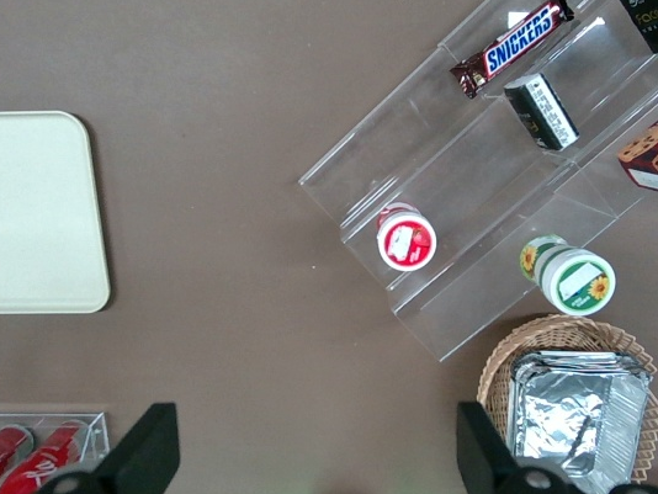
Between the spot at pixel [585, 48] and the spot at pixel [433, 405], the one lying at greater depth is the spot at pixel [433, 405].
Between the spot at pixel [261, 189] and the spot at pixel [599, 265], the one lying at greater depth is the spot at pixel [261, 189].
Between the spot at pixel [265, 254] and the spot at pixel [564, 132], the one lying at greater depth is the spot at pixel [265, 254].
